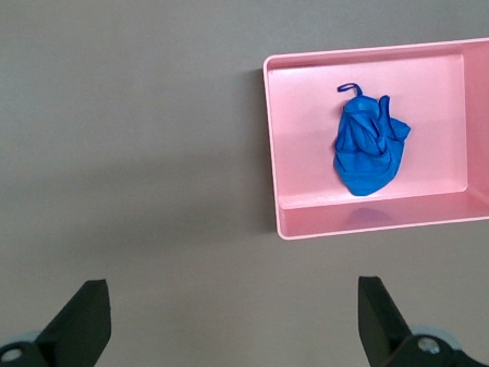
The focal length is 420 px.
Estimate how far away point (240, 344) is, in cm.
67.7
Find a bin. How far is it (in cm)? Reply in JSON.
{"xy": [390, 220], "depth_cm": 58.7}
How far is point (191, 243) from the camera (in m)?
0.653
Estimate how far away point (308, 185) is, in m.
0.650
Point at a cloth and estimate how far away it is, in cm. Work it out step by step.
Location: (368, 147)
Endpoints: (369, 194), (374, 99)
Apparent size = √((374 - 369)² + (194 - 99)²) = 95 px
Real size ≈ 14.4 cm
Distance = focal length · real size / apparent size = 420 · 14.4 / 95 = 63.7 cm
